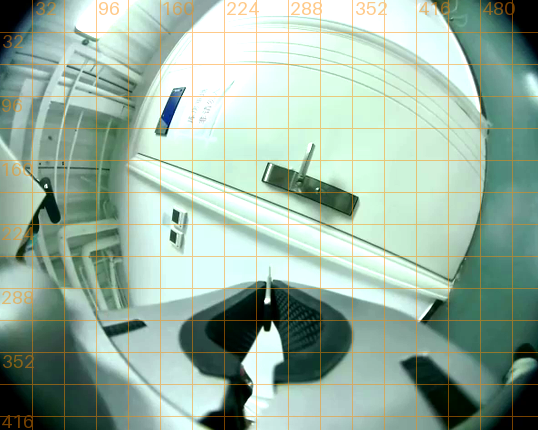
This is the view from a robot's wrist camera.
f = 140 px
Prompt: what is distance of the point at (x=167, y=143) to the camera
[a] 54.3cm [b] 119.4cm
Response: [a] 54.3cm

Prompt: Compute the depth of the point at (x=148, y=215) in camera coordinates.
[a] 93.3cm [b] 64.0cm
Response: [b] 64.0cm

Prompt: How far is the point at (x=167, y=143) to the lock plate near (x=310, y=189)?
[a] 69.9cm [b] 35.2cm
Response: [a] 69.9cm

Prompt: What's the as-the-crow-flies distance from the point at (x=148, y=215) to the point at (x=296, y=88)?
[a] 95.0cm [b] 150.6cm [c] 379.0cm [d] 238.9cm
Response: [a] 95.0cm

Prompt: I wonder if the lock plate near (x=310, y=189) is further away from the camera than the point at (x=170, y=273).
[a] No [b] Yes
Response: [a] No

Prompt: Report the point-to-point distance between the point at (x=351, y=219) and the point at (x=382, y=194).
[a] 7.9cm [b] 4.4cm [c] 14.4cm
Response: [c] 14.4cm

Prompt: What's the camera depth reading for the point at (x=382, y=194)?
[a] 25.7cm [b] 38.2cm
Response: [b] 38.2cm

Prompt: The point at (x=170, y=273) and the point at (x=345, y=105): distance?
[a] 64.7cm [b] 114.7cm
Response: [b] 114.7cm

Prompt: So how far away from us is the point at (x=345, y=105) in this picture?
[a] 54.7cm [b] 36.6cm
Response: [b] 36.6cm

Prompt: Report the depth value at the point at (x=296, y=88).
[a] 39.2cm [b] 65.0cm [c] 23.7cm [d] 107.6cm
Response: [a] 39.2cm

